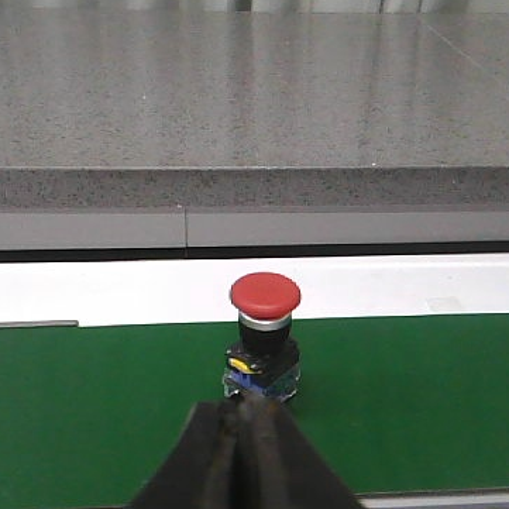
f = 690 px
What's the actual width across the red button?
3.6 centimetres
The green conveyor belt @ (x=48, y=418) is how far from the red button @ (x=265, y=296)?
14.3 centimetres
